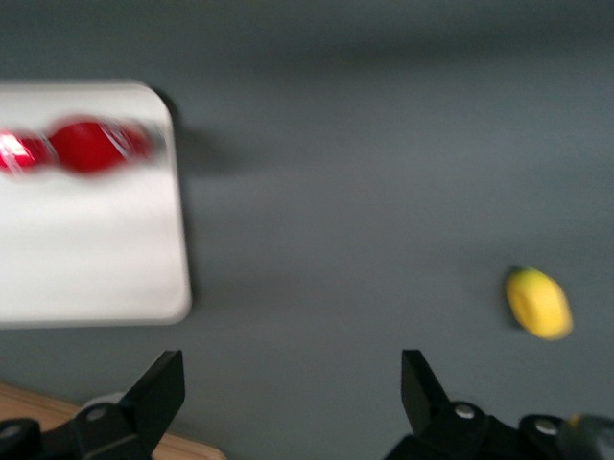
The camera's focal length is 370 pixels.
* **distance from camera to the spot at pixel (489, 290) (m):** 0.452
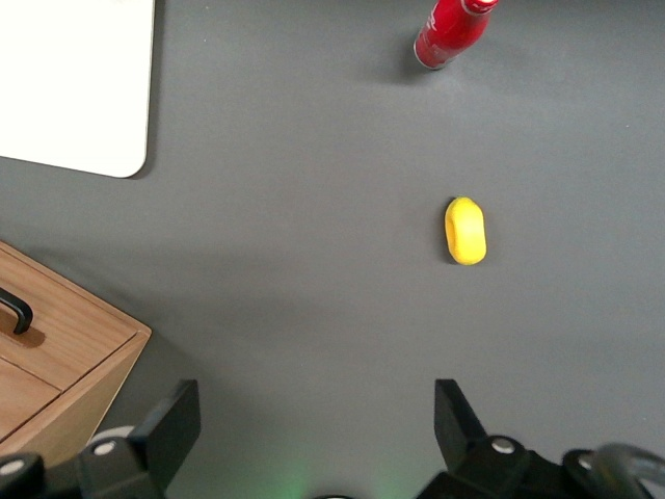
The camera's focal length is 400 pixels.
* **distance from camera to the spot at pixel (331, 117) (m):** 0.492
